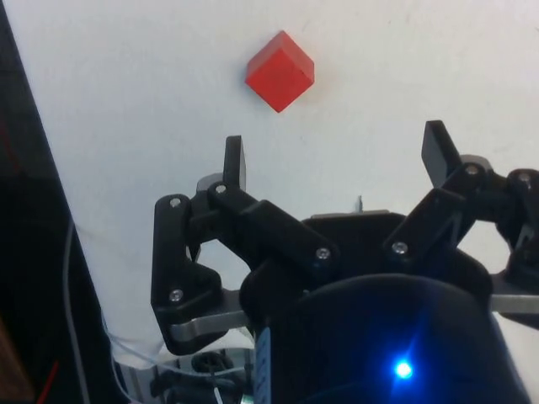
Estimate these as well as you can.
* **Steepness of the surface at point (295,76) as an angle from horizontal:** 2°
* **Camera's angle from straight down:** 36°
